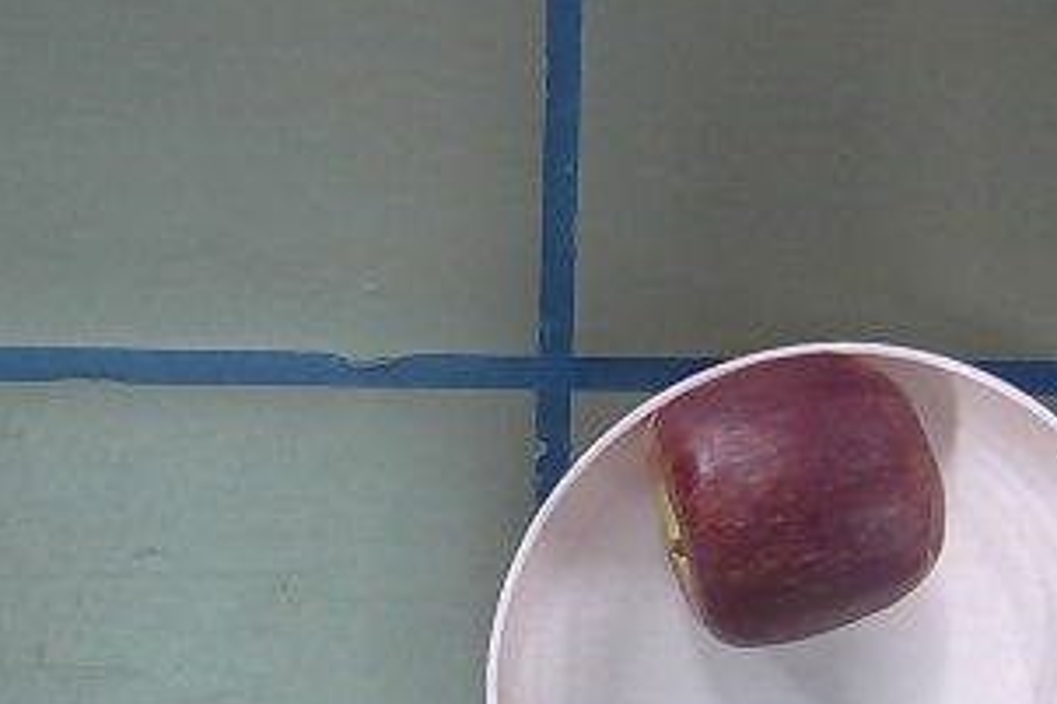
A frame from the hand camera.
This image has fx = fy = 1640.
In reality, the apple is 2.8 inches wide.
